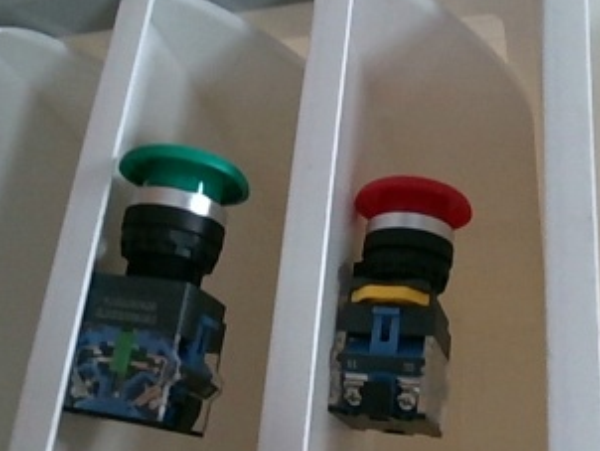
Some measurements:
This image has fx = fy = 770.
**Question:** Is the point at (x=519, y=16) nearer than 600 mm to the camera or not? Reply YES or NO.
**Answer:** YES

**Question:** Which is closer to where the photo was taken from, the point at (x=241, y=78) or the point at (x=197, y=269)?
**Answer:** Should be the point at (x=197, y=269).

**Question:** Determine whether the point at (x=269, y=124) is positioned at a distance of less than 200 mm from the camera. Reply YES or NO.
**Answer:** NO

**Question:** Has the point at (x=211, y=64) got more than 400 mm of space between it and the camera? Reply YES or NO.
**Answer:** NO

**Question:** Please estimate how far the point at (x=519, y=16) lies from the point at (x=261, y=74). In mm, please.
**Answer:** 84 mm

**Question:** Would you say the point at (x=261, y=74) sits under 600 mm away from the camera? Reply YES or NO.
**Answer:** YES

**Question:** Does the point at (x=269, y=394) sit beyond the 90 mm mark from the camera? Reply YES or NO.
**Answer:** YES

